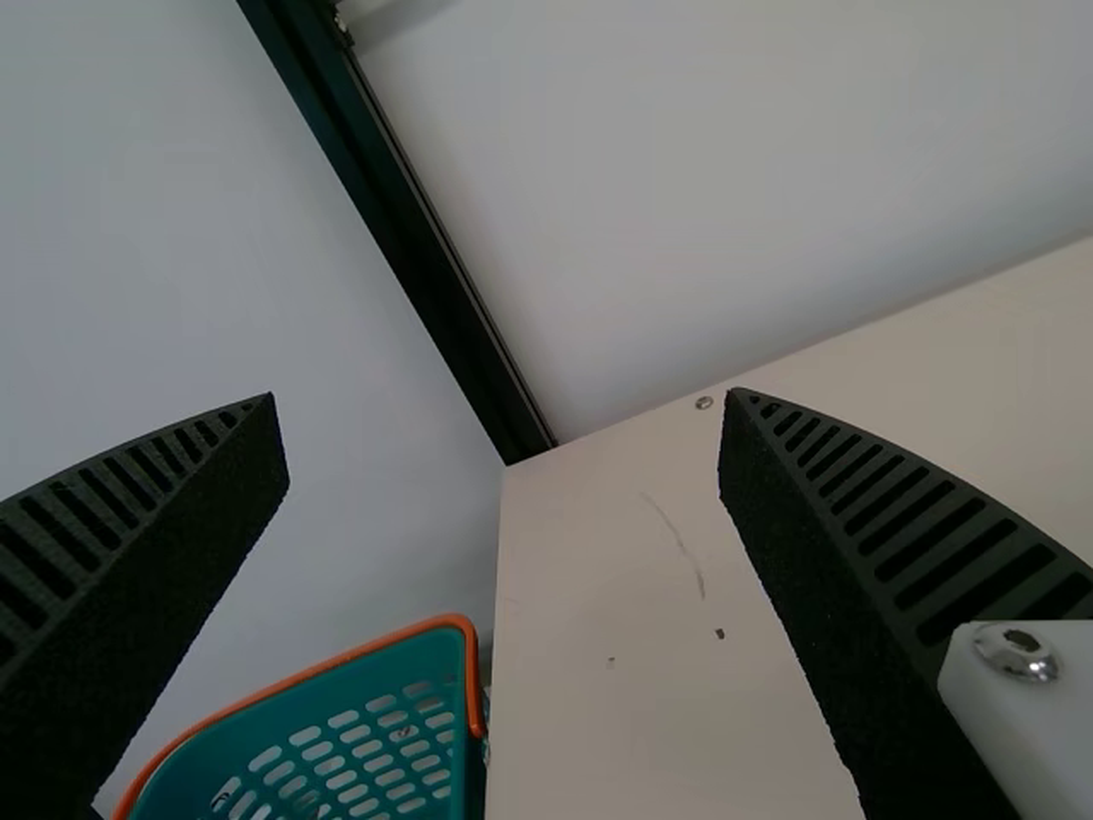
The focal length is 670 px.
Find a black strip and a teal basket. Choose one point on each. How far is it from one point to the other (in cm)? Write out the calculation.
Black strip: pixel (298, 33), depth ≈ 41.3 cm
Teal basket: pixel (366, 738), depth ≈ 53.8 cm
Gap across the image ≈ 50.5 cm
Depth gap = 53.8 - 41.3 = 12.5 cm
Total distance = sqrt(gap across the image^2 + depth gap^2) = sqrt(50.5^2 + 12.5^2) = 52.0 cm
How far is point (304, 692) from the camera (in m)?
0.52
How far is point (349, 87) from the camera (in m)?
0.43
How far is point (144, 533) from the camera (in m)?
0.09
